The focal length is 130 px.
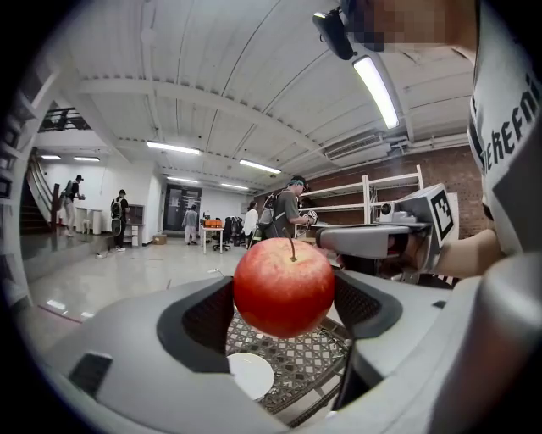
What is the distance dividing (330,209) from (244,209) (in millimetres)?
3946

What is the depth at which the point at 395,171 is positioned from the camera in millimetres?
2056

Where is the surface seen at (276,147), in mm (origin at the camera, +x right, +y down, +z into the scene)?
(-65, -1611, 2910)

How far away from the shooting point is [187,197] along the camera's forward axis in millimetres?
5098

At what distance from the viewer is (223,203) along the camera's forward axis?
549.7 centimetres

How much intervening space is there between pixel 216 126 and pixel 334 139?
96.84 inches

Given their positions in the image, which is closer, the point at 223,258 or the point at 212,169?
the point at 223,258

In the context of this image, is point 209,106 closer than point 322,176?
Yes

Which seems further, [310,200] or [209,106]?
[310,200]

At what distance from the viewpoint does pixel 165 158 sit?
3.02 m

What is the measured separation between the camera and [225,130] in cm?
222.9

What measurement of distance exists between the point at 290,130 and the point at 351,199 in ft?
6.99

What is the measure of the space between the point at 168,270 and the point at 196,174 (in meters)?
3.93

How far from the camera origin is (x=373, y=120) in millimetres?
1646

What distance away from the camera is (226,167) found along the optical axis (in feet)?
13.34

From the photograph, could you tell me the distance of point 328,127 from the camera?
6.851 feet

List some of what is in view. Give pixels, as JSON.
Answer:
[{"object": "small white round plate", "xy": [250, 375]}]

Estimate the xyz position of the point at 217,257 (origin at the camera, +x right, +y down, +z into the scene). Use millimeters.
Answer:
(-1656, 1196, 3097)
